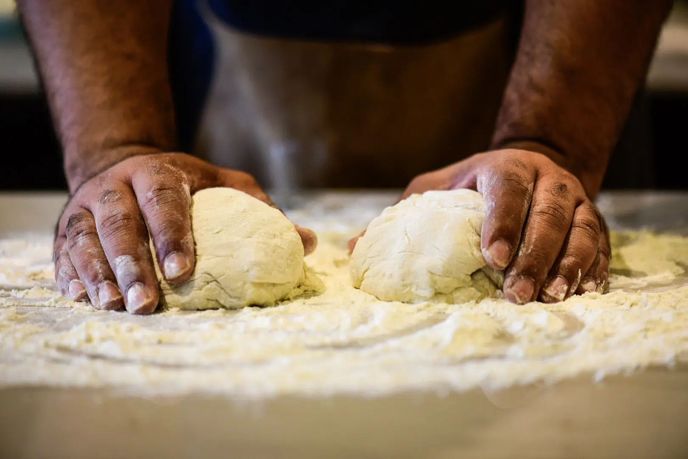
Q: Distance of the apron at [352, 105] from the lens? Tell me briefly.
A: Roughly 693 mm.
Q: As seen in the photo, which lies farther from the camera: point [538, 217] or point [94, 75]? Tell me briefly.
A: I'd go with point [94, 75].
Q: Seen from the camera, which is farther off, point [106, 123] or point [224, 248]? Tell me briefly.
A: Point [106, 123] lies farther out.
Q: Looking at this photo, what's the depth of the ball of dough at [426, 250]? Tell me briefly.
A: Roughly 404 mm.
